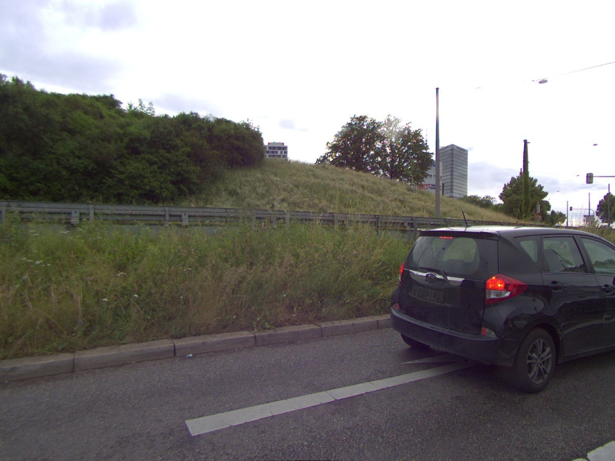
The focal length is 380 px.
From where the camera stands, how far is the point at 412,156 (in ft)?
164

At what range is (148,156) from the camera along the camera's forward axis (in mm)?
22641

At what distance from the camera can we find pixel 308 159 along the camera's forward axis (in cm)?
4187

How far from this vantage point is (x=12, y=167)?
61.1ft

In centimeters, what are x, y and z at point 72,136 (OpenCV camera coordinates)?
(-1275, -488, 2044)

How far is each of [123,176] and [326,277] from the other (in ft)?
59.5

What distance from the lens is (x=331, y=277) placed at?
22.5 feet

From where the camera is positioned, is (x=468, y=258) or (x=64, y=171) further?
(x=64, y=171)

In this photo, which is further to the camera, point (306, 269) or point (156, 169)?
point (156, 169)

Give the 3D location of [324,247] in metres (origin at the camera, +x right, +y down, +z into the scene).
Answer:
(0.32, 0.31, 7.37)

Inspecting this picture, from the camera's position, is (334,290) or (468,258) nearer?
(468,258)

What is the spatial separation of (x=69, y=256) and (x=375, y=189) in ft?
109

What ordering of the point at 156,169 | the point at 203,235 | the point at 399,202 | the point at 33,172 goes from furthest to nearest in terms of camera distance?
the point at 399,202 → the point at 156,169 → the point at 33,172 → the point at 203,235

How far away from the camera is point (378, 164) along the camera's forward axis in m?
51.8

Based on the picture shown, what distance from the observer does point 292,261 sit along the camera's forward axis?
696cm

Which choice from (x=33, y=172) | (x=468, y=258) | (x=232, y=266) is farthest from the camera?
(x=33, y=172)

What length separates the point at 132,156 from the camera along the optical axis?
21.9 m

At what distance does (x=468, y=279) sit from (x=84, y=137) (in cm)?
2320

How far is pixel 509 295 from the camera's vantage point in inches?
144

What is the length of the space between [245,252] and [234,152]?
1081 inches

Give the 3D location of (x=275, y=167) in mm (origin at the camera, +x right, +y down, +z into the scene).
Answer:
(-2958, -5705, 35485)

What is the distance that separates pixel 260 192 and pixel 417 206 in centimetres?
1570

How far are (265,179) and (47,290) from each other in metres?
25.8
